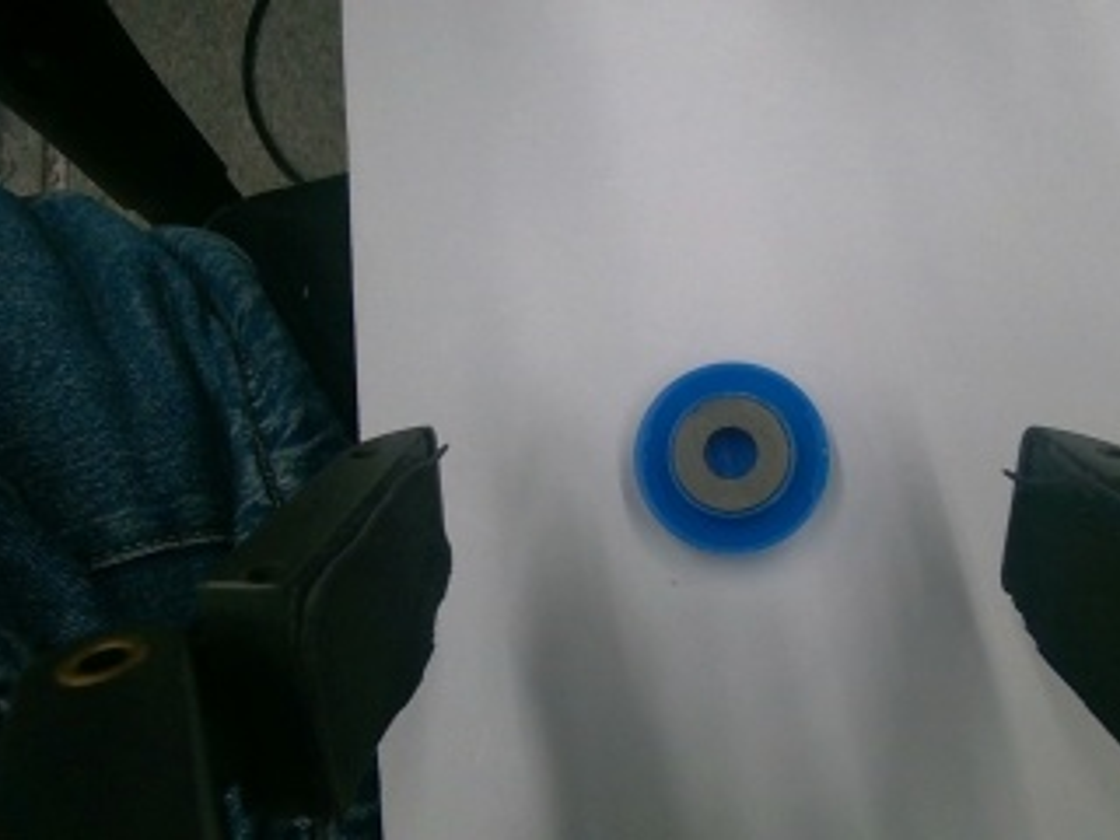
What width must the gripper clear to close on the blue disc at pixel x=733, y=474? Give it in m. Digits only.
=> 0.028
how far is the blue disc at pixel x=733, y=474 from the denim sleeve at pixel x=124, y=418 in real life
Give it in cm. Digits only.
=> 15.9
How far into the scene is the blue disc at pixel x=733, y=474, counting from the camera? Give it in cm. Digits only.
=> 11.5
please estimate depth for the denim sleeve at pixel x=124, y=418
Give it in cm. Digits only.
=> 18.5
